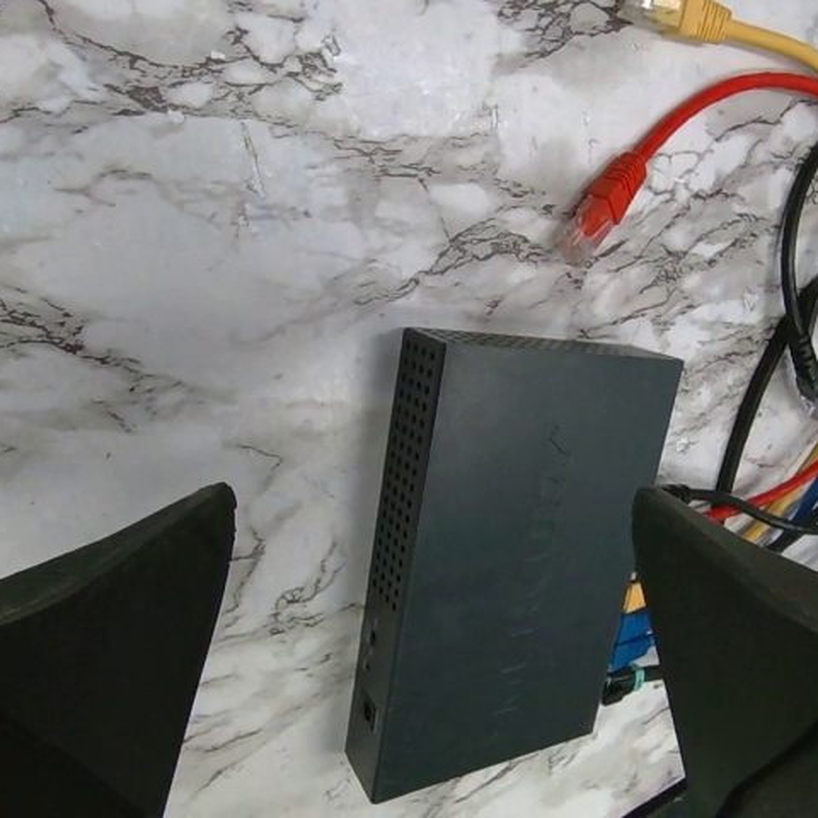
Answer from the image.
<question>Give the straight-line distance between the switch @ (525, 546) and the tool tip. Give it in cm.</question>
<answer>Around 8.3 cm to the switch @ (525, 546).</answer>
